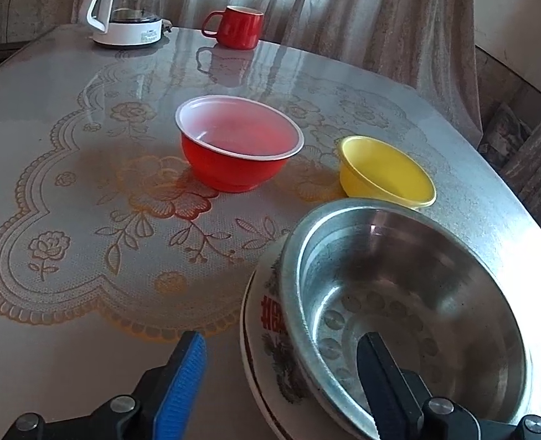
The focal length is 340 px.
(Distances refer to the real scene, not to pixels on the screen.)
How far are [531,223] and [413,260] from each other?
1.547ft

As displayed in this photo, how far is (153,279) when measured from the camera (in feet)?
0.712

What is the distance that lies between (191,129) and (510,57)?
2.791 m

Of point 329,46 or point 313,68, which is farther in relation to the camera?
point 329,46

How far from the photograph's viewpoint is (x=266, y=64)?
0.615 meters

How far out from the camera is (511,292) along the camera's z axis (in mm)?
323

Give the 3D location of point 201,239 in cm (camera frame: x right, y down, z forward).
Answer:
(-5.2, 1.4, 25.4)

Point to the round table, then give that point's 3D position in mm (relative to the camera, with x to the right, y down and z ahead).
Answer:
[6, 305], at (-171, 50, 165)

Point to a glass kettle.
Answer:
(128, 5)

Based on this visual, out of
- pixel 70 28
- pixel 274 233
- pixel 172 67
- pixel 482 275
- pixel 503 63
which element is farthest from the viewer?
pixel 503 63

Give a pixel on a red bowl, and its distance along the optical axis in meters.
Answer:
(240,141), 0.338 meters

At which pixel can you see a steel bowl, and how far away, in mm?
(421, 305), 229 mm

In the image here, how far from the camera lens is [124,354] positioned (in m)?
0.173

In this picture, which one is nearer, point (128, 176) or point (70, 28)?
point (128, 176)

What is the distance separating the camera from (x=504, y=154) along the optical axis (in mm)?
2114

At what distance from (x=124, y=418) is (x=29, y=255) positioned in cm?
18.8

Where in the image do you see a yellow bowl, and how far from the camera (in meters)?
(385, 169), 0.384 meters

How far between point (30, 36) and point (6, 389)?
212.8 cm

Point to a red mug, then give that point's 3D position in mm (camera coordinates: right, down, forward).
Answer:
(236, 26), at (-71, -395, 610)

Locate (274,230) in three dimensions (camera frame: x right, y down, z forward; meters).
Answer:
(0.003, 0.009, 0.283)

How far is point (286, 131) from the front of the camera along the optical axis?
0.318 meters

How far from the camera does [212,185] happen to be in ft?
0.972

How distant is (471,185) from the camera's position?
19.70 inches
